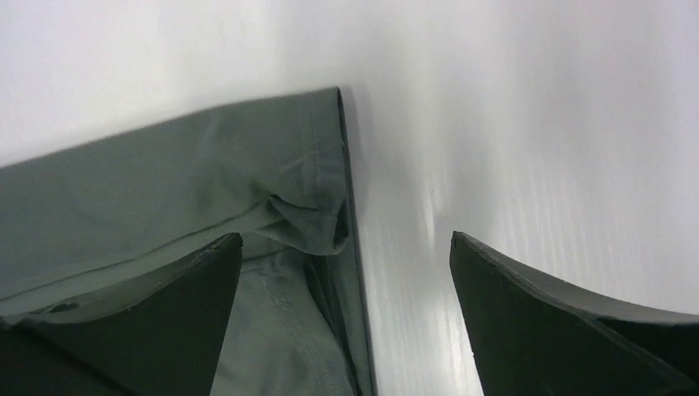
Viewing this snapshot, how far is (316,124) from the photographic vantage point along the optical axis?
0.18 metres

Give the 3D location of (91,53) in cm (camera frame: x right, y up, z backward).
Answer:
(-14.0, 8.0, -19.2)

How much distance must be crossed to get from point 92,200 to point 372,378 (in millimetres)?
180

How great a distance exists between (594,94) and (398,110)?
0.298 ft

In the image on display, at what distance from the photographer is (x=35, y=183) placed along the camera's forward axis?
20.0cm

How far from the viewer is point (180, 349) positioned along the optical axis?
95mm

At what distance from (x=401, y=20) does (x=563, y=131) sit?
94mm

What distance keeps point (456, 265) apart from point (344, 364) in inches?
3.24

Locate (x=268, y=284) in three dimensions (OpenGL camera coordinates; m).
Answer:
(-0.041, -0.044, -0.185)

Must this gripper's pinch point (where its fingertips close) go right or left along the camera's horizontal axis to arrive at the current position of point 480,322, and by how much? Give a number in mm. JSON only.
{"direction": "right", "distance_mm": 45}

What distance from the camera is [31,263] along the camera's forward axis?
0.20 meters

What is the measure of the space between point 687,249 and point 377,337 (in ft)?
0.50

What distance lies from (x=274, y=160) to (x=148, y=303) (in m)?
0.11

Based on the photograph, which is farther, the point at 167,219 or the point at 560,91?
the point at 167,219

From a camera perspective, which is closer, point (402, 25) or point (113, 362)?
point (113, 362)

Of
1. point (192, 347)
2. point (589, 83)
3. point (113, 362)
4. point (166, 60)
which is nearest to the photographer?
point (113, 362)

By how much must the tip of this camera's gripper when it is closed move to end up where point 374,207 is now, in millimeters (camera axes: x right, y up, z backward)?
(15, 13, -30)

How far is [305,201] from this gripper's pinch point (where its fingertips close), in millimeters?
40

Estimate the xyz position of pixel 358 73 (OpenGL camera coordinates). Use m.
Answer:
(0.006, 0.062, -0.176)

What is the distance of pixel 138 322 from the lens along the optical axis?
77 millimetres

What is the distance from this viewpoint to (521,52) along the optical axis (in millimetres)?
167

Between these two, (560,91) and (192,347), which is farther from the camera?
(560,91)

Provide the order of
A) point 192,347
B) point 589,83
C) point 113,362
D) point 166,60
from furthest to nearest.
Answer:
point 166,60 → point 589,83 → point 192,347 → point 113,362

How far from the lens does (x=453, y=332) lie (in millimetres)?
179

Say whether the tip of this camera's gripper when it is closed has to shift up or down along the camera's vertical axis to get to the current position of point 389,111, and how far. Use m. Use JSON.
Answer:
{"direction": "up", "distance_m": 0.060}

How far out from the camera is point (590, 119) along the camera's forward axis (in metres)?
0.17

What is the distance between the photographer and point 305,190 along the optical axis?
181 mm
